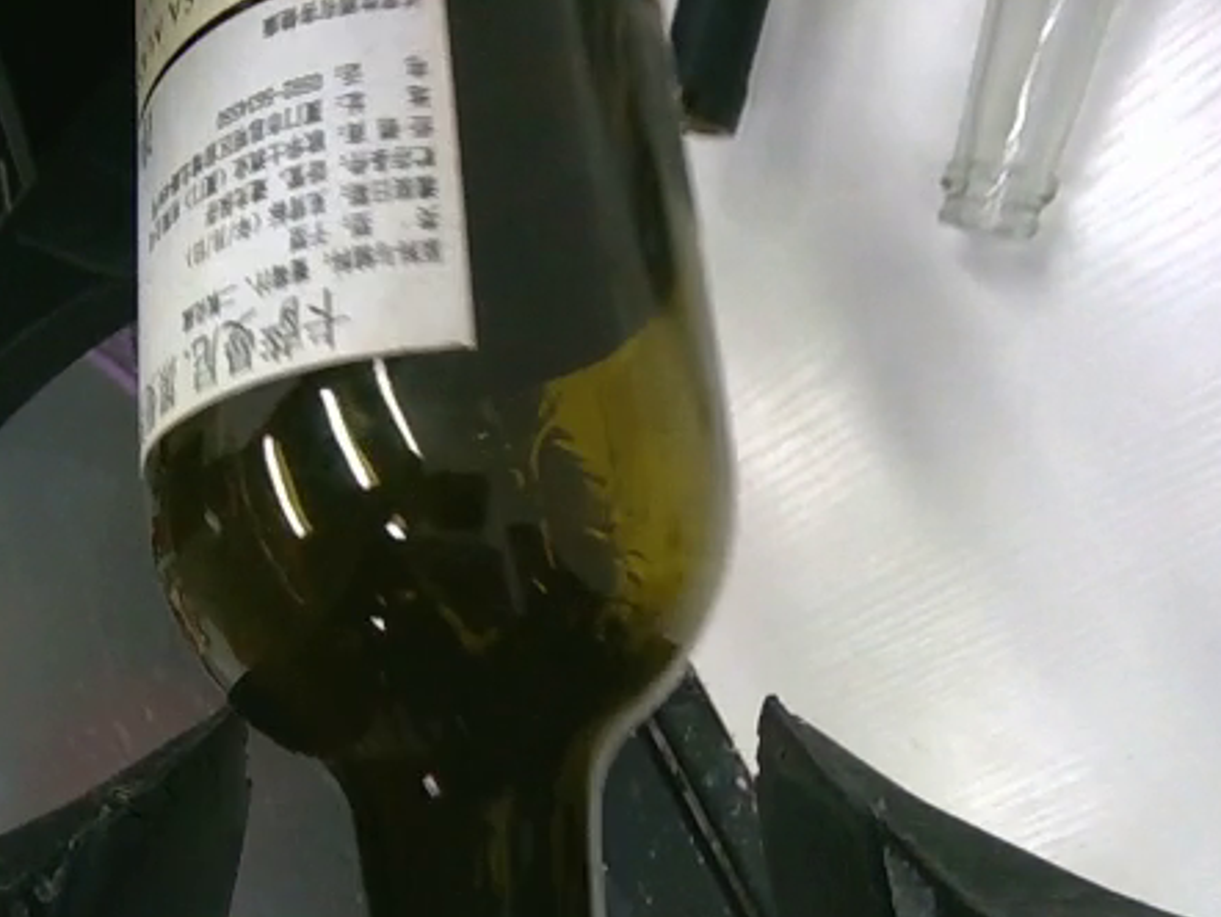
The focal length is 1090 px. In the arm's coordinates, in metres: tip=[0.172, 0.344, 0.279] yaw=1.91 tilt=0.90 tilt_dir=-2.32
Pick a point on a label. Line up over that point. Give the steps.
Label: pixel (302, 189)
Where the gripper would land: (501, 732)
Offset right in the picture ≈ 0.000 m
Offset up in the picture ≈ 0.065 m
Picture right, in the arm's axes = (cos(yaw), sin(yaw)) = (cos(1.91), sin(1.91)) = (-0.333, 0.943)
Picture up, in the arm's axes = (-sin(yaw), cos(yaw)) = (-0.943, -0.333)
Move = offset right × picture right + offset up × picture up = 0.000 × (-0.333, 0.943) + 0.065 × (-0.943, -0.333) = (-0.061, -0.022) m
Goal = tip + move = (0.172, 0.344) + (-0.061, -0.022) = (0.111, 0.322) m
Distance to move = √((-0.061)² + (-0.022)²) = 0.065 m
Lined up already (within 0.02 m)? 0.065 ≥ 0.02, so no
